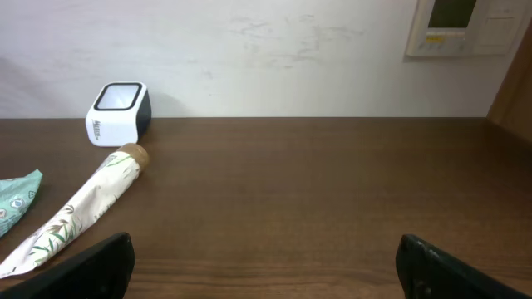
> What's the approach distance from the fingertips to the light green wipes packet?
Roughly 212 mm ahead of the tips.
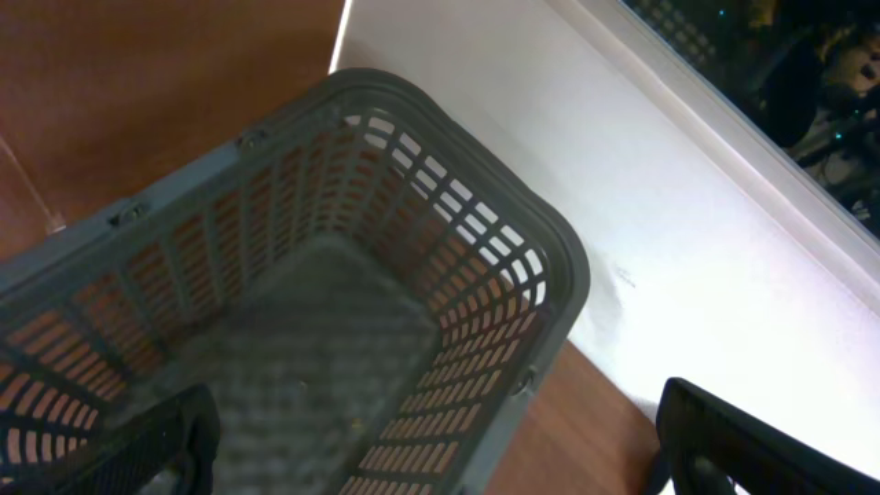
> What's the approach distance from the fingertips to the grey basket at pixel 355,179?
Roughly 427 mm ahead of the tips.
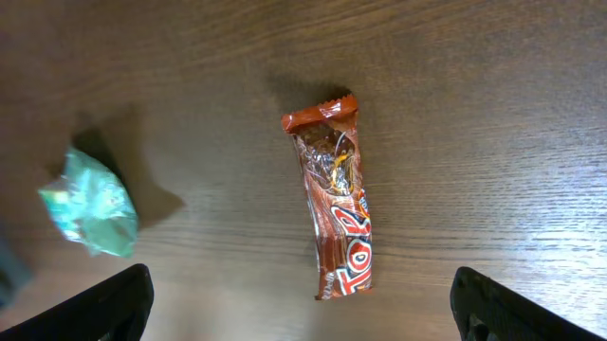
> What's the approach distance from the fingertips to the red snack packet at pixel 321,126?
Roughly 117 mm ahead of the tips.
